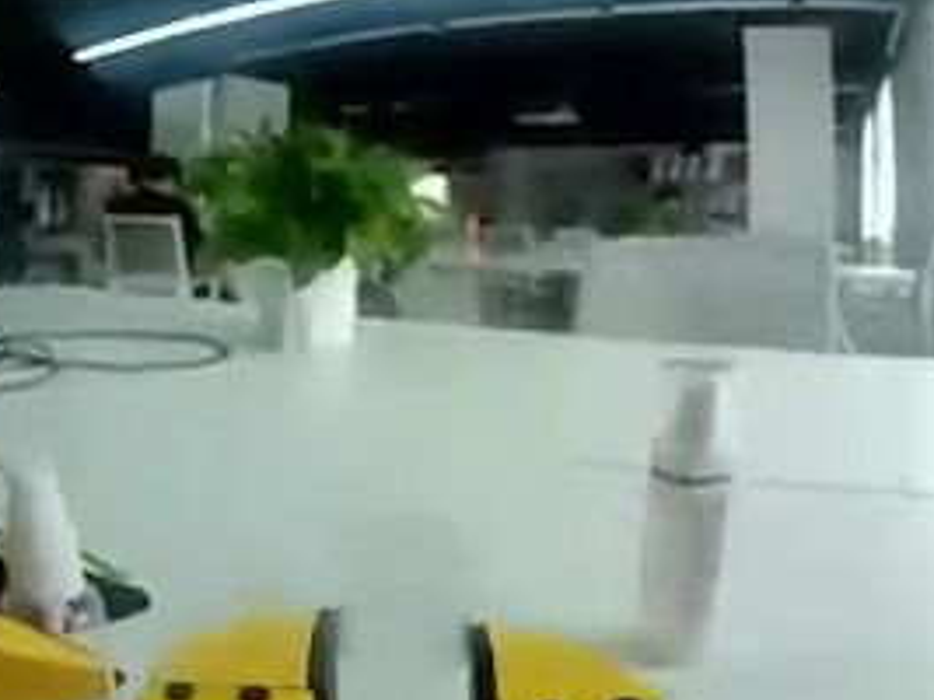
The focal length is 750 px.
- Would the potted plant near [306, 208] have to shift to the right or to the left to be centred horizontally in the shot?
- Right.
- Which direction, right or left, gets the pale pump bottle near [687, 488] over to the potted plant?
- Left.
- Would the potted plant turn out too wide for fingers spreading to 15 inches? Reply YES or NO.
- NO.
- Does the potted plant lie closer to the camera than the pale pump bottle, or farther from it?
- Farther.
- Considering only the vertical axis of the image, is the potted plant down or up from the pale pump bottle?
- Up.
